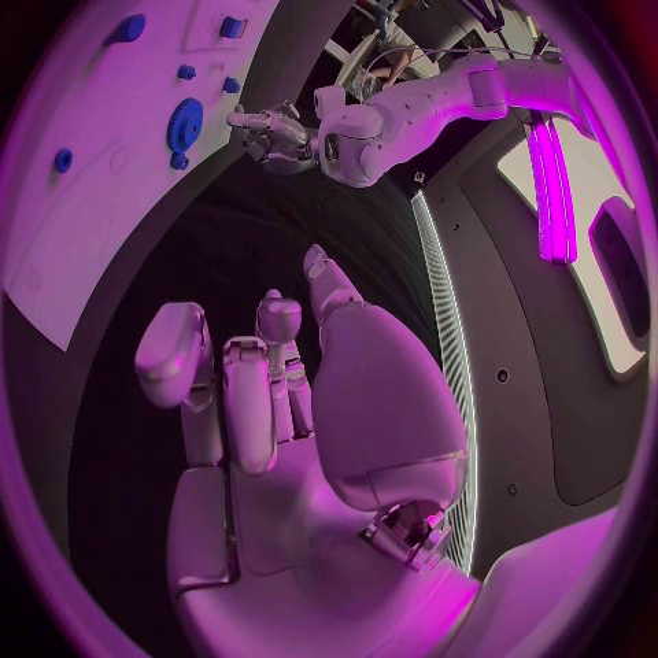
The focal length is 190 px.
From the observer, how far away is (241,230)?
29.79 inches

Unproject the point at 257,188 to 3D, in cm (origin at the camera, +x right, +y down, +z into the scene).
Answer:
(-36.6, -61.9, 86.5)

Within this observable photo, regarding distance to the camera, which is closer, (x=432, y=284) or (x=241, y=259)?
(x=241, y=259)

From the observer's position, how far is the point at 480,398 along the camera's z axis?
3.344 feet

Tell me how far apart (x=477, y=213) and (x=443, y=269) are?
2.242 ft

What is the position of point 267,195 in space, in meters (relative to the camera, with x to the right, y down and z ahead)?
(-0.308, -0.592, 0.892)

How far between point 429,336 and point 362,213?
1007 millimetres

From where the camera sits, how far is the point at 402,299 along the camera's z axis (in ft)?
4.343

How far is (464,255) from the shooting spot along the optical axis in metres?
1.510

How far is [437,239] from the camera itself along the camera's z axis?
1.895m

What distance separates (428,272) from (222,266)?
1.967 meters

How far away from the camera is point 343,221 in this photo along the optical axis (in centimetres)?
119.4

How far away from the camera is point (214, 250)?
661 millimetres

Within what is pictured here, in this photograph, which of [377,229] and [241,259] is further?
[377,229]

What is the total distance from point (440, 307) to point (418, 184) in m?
2.040

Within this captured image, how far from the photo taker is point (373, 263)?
124.1cm

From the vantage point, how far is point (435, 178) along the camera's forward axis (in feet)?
7.382

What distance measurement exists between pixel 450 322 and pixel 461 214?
3.770 feet

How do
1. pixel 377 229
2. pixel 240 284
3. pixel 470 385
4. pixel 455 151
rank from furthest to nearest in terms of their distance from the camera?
pixel 455 151 > pixel 377 229 > pixel 470 385 > pixel 240 284

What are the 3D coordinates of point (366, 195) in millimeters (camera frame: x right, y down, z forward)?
(404, -1009, 1541)

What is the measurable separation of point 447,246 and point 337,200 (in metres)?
1.397

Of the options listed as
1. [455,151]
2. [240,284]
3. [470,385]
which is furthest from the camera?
[455,151]

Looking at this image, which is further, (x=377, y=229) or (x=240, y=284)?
(x=377, y=229)
